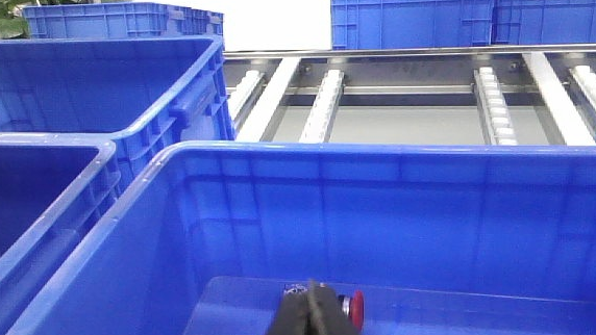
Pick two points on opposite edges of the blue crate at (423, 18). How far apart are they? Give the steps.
True span ~ 41.8 cm
Edge pixels: (331, 22), (491, 15)
Apparent span = sqrt((491 - 331)**2 + (22 - 15)**2) = 160 px
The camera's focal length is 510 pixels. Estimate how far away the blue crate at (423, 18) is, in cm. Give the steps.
Depth = focal length * true span / apparent span = 510 * 41.8 / 160 = 133.2 cm
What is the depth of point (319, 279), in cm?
52.7
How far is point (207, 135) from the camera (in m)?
0.713
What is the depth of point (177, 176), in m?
0.470
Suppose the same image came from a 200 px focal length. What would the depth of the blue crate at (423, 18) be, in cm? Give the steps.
Depth = focal length * true span / apparent span = 200 * 41.8 / 160 = 52.2 cm
